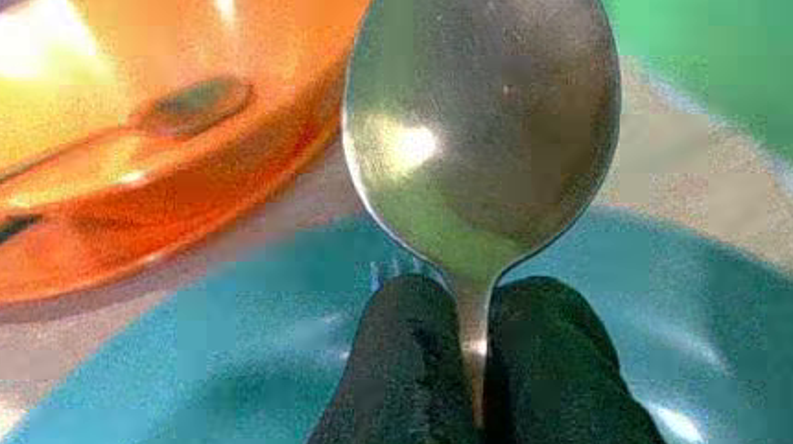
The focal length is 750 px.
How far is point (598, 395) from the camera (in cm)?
7.1
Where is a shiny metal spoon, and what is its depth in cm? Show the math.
Location: (482, 96)
Opposite edges: (346, 70), (591, 203)
Size in the image = sqrt((591 - 346)**2 + (203 - 70)**2) = 279 px
Real size ~ 4.2 cm
Distance from the camera = focal length * real size / size in the image = 750 * 4.2 / 279 = 11.3 cm
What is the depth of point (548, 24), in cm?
10.9
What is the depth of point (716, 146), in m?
0.244
